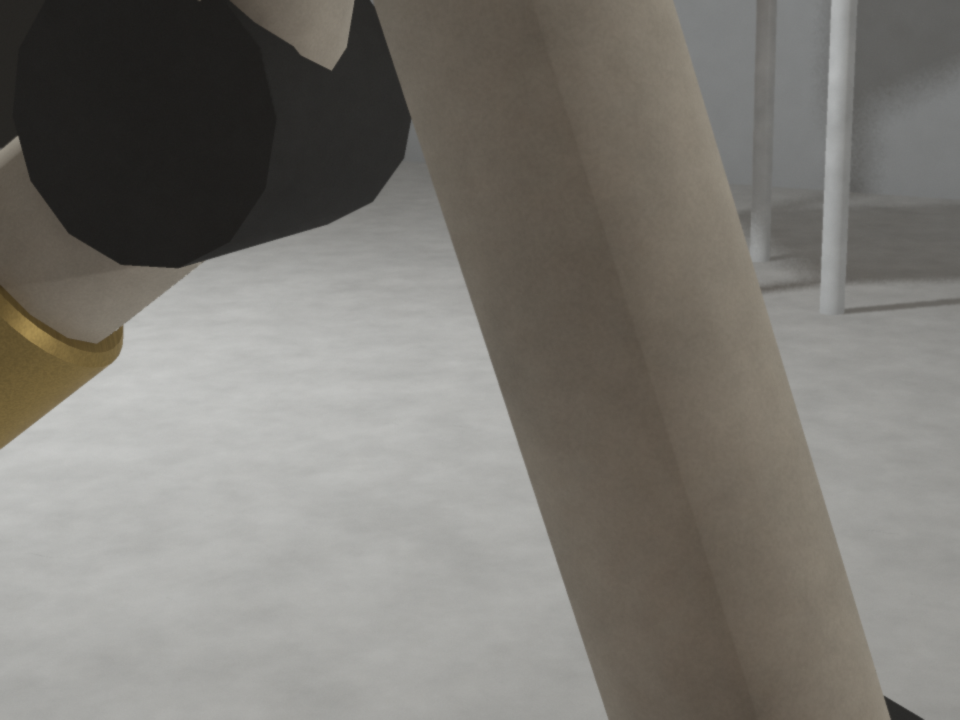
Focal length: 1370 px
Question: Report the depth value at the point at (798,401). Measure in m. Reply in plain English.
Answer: The camera is 1.22 m from the point at (798,401).

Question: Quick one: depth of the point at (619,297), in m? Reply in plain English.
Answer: I'd estimate 0.26 m.

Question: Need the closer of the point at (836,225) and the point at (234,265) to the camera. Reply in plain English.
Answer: The point at (836,225), I think.

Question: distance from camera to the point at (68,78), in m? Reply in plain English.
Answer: About 0.34 m.

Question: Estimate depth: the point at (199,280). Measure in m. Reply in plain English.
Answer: Estimated at 1.90 m.

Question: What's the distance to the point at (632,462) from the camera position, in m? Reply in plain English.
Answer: 0.26 m, roughly.

